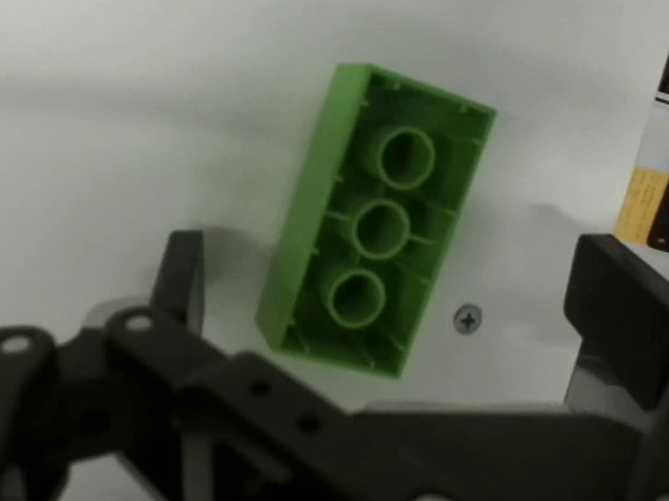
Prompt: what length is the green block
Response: 69 mm

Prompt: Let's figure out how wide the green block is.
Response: 38 mm

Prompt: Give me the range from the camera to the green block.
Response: 159 mm

